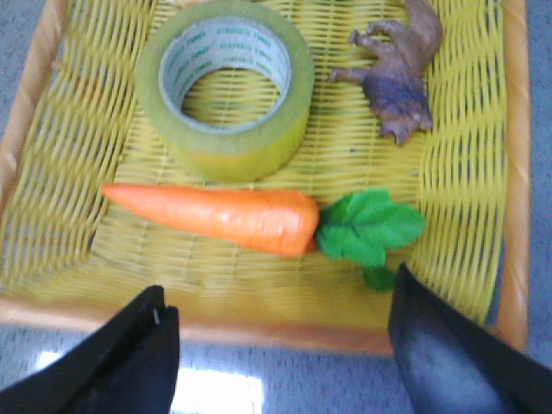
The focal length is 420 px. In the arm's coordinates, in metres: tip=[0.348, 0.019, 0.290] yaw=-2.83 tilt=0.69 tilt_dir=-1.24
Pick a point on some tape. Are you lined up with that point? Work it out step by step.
Tape: at (211, 36)
Spot straight below the gripper: (287, 327)
Gap right in the image ≈ -0.044 m
Gap up in the image ≈ 0.189 m
Image right, in the arm's axes = (cos(yaw), sin(yaw)) = (cos(-2.83), sin(-2.83)) = (-0.952, -0.307)
Image up, in the arm's axes = (-sin(yaw), cos(yaw)) = (0.307, -0.952)
Move = gap right × image right + gap up × image up = -0.044 × (-0.952, -0.307) + 0.189 × (0.307, -0.952) = (0.100, -0.166) m
Target = tip + move = (0.348, 0.019) + (0.100, -0.166) = (0.448, -0.147) m
Distance to move = √(0.100² + (-0.166)²) = 0.194 m
Lined up (within 0.02 m)? 0.194 ≥ 0.02, so no
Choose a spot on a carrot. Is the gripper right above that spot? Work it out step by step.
Carrot: at (265, 220)
Spot straight below the gripper: (287, 327)
Gap right in the image ≈ -0.011 m
Gap up in the image ≈ 0.061 m
Image right, in the arm's axes = (cos(yaw), sin(yaw)) = (cos(-2.83), sin(-2.83)) = (-0.952, -0.307)
Image up, in the arm's axes = (-sin(yaw), cos(yaw)) = (0.307, -0.952)
Move = gap right × image right + gap up × image up = -0.011 × (-0.952, -0.307) + 0.061 × (0.307, -0.952) = (0.029, -0.055) m
Target = tip + move = (0.348, 0.019) + (0.029, -0.055) = (0.377, -0.036) m
Distance to move = √(0.029² + (-0.055)²) = 0.062 m
Lined up (within 0.02 m)? 0.062 ≥ 0.02, so no
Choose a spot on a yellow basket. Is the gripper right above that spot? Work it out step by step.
Yellow basket: at (79, 254)
Spot straight below the gripper: (287, 327)
Gap right in the image ≈ -0.129 m
Gap up in the image ≈ 0.049 m
Image right, in the arm's axes = (cos(yaw), sin(yaw)) = (cos(-2.83), sin(-2.83)) = (-0.952, -0.307)
Image up, in the arm's axes = (-sin(yaw), cos(yaw)) = (0.307, -0.952)
Move = gap right × image right + gap up × image up = -0.129 × (-0.952, -0.307) + 0.049 × (0.307, -0.952) = (0.138, -0.007) m
Target = tip + move = (0.348, 0.019) + (0.138, -0.007) = (0.486, 0.012) m
Distance to move = √(0.138² + (-0.007)²) = 0.138 m
Lined up (within 0.02 m)? 0.138 ≥ 0.02, so no
